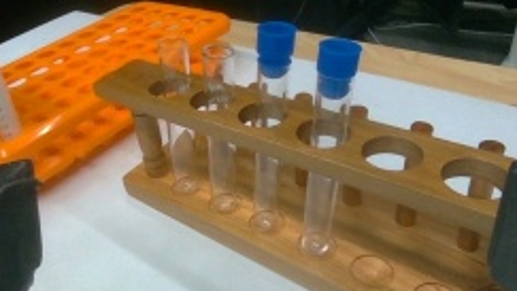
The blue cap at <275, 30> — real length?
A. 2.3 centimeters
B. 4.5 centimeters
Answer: A
